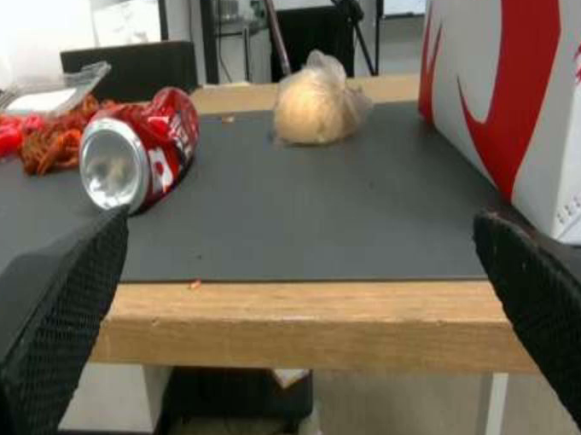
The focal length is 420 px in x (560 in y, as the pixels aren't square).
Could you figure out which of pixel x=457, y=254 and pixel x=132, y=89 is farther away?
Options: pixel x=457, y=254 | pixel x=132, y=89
pixel x=132, y=89

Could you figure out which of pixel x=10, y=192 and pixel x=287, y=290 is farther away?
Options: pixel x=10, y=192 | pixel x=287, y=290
pixel x=10, y=192

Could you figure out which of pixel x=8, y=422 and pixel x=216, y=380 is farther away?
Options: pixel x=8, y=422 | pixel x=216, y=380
pixel x=216, y=380

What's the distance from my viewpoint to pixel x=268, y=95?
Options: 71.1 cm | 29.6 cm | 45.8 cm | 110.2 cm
71.1 cm

